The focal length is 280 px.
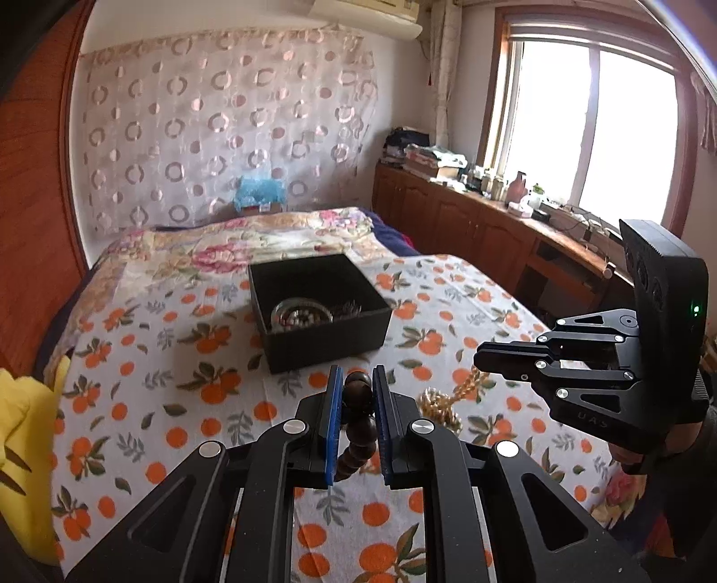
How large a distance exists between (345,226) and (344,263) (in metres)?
1.088

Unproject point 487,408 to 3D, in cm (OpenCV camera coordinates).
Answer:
(13.5, 10.8, 25.2)

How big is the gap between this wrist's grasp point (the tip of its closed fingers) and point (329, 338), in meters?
0.129

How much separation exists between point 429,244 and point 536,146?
3.567ft

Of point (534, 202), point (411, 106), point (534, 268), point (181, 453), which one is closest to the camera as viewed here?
point (181, 453)

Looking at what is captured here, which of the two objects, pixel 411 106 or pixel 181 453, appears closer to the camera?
pixel 181 453

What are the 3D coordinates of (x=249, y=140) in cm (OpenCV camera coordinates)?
(-77.1, -117.6, 160.5)

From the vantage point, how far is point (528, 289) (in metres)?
1.348

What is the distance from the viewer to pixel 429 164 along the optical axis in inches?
64.49

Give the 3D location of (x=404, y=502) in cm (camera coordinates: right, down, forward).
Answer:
(3.6, 15.1, 17.1)

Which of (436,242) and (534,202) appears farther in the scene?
(436,242)

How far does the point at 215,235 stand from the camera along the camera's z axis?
1.152 meters

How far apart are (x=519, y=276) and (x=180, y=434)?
148.0 centimetres

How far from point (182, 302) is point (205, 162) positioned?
176.8 cm

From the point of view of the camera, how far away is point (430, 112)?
1.794 metres

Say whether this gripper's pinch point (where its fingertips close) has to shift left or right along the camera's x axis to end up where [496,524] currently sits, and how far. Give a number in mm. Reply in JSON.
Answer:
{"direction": "right", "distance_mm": 36}

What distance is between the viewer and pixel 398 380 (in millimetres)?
272

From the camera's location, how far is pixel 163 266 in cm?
91.1

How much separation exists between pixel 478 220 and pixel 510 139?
2.838 feet

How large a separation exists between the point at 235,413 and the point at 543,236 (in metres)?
1.380

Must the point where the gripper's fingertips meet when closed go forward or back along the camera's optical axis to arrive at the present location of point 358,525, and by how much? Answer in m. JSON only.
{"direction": "forward", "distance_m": 0.022}

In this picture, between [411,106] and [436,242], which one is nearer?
[436,242]

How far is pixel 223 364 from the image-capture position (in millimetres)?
254

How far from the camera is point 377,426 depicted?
0.088 meters

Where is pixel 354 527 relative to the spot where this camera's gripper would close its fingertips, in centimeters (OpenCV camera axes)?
(-0.2, 12.5, 2.1)

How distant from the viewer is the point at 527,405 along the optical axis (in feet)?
0.836

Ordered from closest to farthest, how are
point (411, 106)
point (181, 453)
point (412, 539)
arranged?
point (412, 539) → point (181, 453) → point (411, 106)
